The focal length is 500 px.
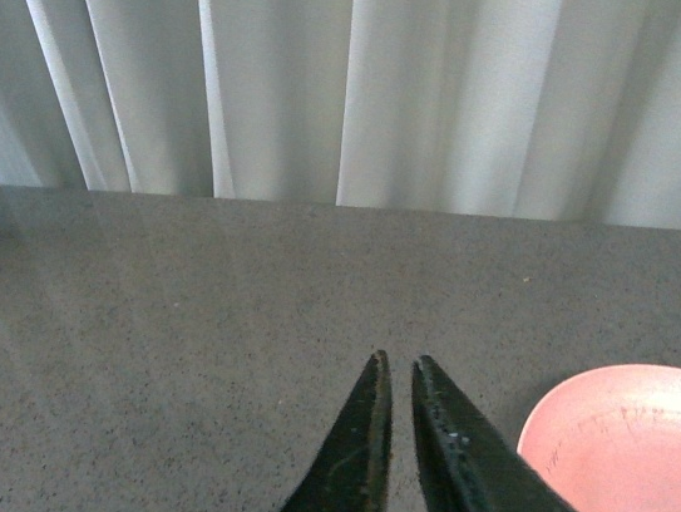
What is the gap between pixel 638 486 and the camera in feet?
0.970

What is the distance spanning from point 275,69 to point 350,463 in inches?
20.29

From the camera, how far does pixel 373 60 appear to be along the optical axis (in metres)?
0.495

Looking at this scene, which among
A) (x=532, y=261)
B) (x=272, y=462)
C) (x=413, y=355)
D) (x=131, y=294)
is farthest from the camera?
(x=532, y=261)

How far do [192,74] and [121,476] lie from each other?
421 mm

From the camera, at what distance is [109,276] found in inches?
19.57

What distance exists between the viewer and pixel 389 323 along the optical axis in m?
0.432

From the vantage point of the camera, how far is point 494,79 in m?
0.496

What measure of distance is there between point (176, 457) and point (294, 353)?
0.118m

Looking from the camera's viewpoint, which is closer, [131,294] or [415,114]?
[131,294]

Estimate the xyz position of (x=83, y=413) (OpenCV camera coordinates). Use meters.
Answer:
(-0.182, 0.112, 0.354)

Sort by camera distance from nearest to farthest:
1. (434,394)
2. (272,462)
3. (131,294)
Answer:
(434,394) → (272,462) → (131,294)

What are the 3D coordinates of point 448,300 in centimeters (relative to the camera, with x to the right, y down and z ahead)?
(9.9, 4.1, 45.8)

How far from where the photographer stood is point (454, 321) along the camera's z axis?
0.432 m

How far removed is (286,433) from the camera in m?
0.338

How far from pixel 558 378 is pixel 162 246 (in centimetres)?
40.9

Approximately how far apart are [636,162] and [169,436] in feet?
1.722

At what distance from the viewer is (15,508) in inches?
11.59

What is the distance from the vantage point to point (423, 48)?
1.640 feet

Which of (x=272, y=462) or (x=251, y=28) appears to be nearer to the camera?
(x=272, y=462)

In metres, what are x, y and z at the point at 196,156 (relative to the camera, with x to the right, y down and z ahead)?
(-0.177, -0.122, 0.619)

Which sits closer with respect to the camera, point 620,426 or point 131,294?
point 620,426

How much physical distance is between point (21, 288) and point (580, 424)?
0.499 metres
